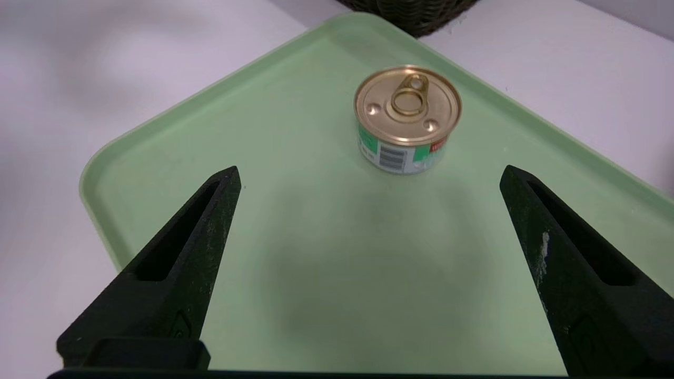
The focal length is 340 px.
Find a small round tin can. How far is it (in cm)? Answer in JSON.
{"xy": [408, 100], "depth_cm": 21.8}
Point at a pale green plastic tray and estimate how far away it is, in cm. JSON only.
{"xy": [375, 282], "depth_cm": 19.4}
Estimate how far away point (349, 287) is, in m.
0.193
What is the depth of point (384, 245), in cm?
20.5
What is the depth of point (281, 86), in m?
0.279
